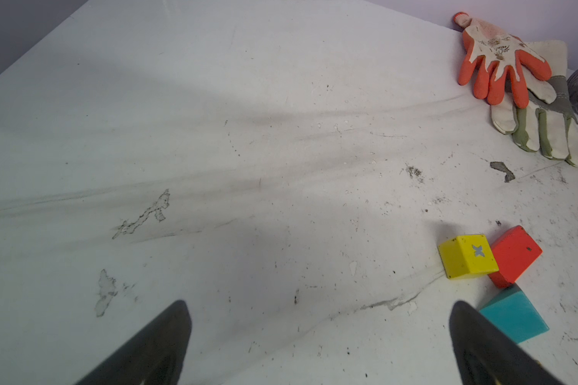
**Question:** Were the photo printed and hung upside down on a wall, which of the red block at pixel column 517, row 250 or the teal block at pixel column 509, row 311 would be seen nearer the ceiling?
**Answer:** The teal block

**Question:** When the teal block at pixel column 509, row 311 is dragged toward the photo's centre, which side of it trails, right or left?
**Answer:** Right

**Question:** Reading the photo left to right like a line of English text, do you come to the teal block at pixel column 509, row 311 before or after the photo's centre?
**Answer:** After

